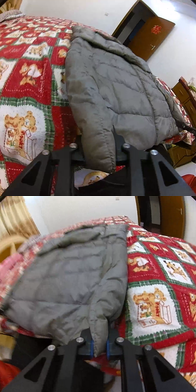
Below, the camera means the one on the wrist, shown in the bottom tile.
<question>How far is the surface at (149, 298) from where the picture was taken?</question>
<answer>11.8 cm</answer>
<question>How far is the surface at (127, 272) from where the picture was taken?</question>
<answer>15.1 cm</answer>
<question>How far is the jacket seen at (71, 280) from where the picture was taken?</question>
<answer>19.0 cm</answer>
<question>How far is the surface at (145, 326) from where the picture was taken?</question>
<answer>10.1 cm</answer>
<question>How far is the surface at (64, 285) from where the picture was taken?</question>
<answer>18.4 cm</answer>
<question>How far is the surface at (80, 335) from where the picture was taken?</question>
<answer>8.1 cm</answer>
